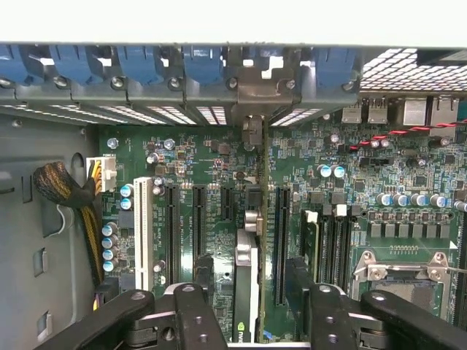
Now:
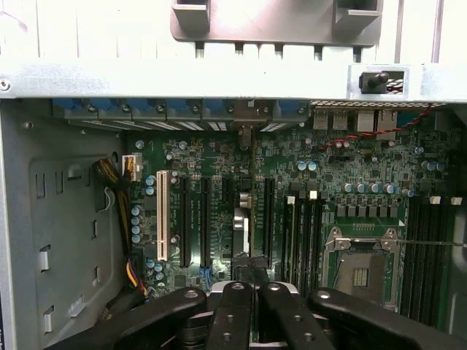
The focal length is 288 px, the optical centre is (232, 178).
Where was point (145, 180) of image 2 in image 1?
[120, 190]
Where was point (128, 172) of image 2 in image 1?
[91, 181]
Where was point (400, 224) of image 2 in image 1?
[452, 246]
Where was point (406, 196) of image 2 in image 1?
[460, 210]
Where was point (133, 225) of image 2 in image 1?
[104, 249]
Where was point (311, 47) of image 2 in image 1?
hidden
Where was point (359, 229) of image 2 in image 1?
[398, 253]
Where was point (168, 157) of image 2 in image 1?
[149, 159]
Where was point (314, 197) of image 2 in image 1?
[344, 213]
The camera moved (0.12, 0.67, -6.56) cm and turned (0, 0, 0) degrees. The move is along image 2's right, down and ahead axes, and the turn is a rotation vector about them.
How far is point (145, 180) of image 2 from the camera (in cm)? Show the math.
In image 1: (120, 190)
Lens distortion: small
Without the rotation = (120, 190) rotated by (0, 0, 0) degrees = (120, 190)
Disparity in x = 120 - 145 = -25 px
Pixels from centre = 120 - 232 = -112 px
Depth = (focal length · move right - pixels from centre · move ahead) / disparity = (288 · 0.12 - (-112) · (-6.56)) / (-25) = (34.56 - 734.72) / (-25) = -700.16 / (-25) = 28.0 cm
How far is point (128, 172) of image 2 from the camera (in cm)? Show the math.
In image 1: (91, 181)
Lens distortion: small
Without the rotation = (91, 181) rotated by (0, 0, 0) degrees = (91, 181)
Disparity in x = 91 - 128 = -37 px
Pixels from centre = 91 - 232 = -141 px
Depth = (focal length · move right - pixels from centre · move ahead) / disparity = (288 · 0.12 - (-141) · (-6.56)) / (-37) = (34.56 - 924.96) / (-37) = -890.4 / (-37) = 24.1 cm
